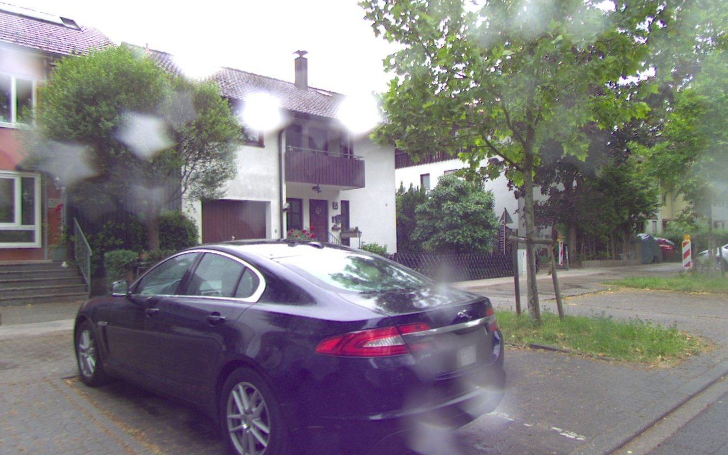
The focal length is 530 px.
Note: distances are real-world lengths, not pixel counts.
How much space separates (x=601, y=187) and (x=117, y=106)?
2351 cm

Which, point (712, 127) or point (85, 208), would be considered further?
point (712, 127)

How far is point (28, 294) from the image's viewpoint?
11.3 m

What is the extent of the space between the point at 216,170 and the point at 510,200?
829 inches

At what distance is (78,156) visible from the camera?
1009 centimetres

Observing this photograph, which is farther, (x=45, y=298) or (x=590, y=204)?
(x=590, y=204)

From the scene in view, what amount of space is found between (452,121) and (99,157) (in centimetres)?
729

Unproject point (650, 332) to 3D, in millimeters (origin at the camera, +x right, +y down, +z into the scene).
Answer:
(3771, 1329, 7188)

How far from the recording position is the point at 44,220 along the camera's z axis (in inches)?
573

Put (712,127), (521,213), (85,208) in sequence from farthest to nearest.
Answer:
1. (521,213)
2. (712,127)
3. (85,208)

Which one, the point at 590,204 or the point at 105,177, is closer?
the point at 105,177

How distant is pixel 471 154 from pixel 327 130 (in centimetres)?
1152

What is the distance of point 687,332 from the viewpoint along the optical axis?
7.91 meters

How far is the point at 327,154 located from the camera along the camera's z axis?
20.6m

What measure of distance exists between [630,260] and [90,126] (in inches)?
1021

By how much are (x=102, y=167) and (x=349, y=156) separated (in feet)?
40.0

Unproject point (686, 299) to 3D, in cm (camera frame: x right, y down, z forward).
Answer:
(751, 161, 1278)

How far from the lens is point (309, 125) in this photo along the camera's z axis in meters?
20.1

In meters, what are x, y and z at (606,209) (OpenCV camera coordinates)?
(11.08, -0.79, 24.97)

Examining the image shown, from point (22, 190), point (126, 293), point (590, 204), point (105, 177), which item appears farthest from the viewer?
point (590, 204)

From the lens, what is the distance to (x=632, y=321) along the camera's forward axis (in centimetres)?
848

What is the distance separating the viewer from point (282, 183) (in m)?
17.5

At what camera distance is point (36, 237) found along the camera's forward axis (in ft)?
47.1
